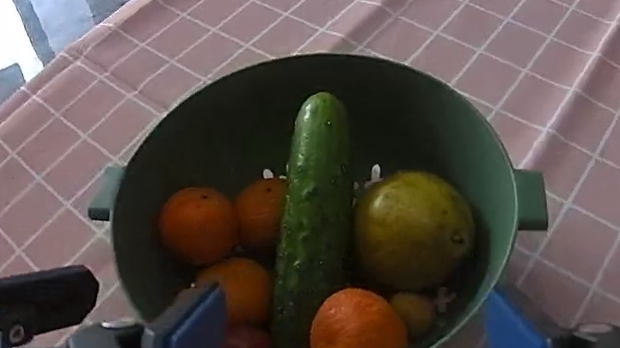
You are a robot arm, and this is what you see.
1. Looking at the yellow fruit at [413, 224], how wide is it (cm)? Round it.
6
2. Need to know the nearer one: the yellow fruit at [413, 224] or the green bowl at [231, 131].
yellow fruit
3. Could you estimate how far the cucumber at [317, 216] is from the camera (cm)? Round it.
32
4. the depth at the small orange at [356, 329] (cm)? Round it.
28
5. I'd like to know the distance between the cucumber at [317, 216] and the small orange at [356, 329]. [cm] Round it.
7
